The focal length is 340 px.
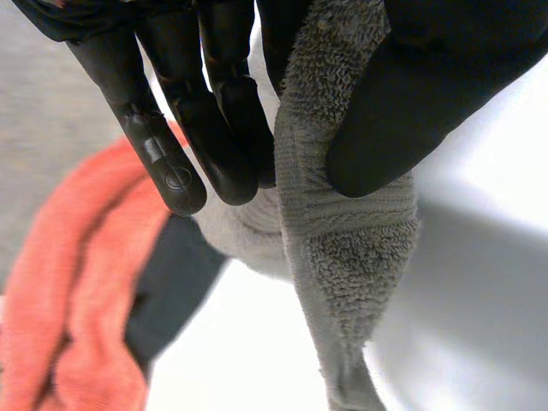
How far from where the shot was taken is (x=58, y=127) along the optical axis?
0.642m

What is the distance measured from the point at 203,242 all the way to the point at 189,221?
0.106 ft

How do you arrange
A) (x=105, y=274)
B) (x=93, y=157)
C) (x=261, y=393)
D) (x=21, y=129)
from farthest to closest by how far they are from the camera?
(x=21, y=129)
(x=93, y=157)
(x=105, y=274)
(x=261, y=393)

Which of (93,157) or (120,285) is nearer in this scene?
(120,285)

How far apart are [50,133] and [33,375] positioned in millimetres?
486

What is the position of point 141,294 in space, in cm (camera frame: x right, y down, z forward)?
(-11.9, 7.7, 29.9)

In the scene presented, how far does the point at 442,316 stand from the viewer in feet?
0.734

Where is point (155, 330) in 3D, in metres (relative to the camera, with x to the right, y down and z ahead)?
(-0.105, 0.108, 0.294)

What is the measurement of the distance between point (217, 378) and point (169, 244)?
125 millimetres

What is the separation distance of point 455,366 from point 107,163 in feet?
1.350

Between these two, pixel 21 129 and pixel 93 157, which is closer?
pixel 93 157

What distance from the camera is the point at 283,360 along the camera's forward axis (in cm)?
26.2

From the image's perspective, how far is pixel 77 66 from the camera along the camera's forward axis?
635 millimetres

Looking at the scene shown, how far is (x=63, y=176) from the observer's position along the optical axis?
667 millimetres

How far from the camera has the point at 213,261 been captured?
300 millimetres

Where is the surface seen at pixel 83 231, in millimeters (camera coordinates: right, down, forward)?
(-195, 24, 340)

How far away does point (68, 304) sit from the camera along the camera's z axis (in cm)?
32.1

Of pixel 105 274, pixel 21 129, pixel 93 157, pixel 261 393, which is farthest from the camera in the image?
pixel 21 129

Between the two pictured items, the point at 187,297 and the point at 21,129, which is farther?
the point at 21,129

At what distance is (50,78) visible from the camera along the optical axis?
0.615m

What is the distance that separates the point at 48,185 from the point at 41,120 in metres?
0.124

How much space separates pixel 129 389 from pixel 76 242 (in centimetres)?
15.0

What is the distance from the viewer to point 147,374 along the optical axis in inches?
12.08
